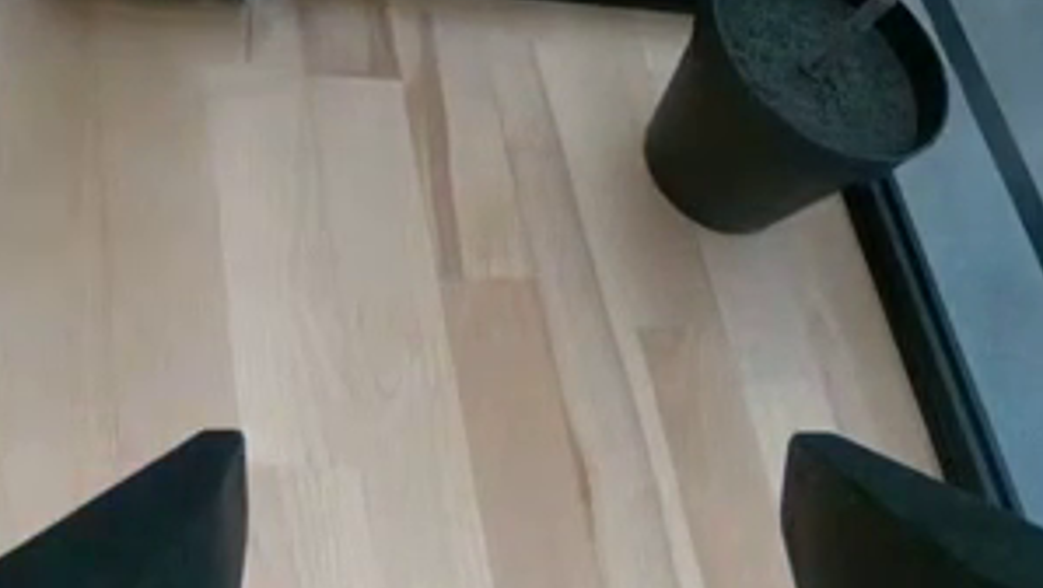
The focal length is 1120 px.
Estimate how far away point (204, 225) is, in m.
0.482
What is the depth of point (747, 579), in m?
0.486
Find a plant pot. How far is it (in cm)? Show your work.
Location: (757, 148)
Endpoints: (697, 15), (863, 180)
Size in pixels = √((863 - 697)² + (180 - 15)²) = 234 px
Actual size ≈ 10.4 cm
Distance from the camera = focal length × actual size / size in pixels = 1120 × 10.4 / 234 = 49.8 cm
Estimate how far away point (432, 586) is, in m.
0.440
